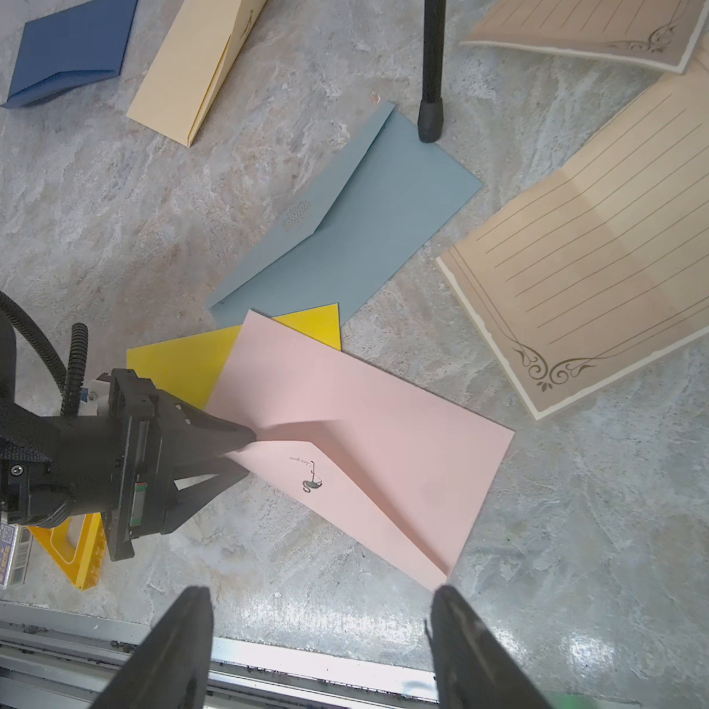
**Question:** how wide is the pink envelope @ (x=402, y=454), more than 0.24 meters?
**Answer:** No.

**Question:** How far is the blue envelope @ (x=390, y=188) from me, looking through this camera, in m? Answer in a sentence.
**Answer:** The z-distance from the camera to the blue envelope @ (x=390, y=188) is 0.313 meters.

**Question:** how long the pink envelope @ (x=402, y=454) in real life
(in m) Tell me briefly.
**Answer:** End to end, the pink envelope @ (x=402, y=454) spans about 0.224 meters.

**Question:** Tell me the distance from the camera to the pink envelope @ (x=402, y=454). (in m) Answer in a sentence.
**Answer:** Seen from the camera, the pink envelope @ (x=402, y=454) lies at a depth of 0.280 meters.

